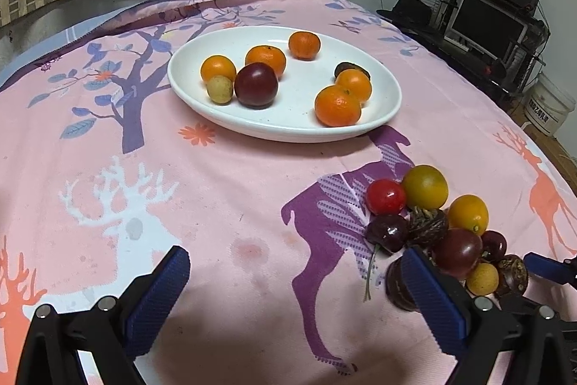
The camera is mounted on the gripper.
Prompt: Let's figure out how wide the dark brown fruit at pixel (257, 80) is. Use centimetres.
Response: 4.0 centimeters

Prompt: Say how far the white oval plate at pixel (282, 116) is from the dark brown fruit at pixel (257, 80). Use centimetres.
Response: 4.2 centimeters

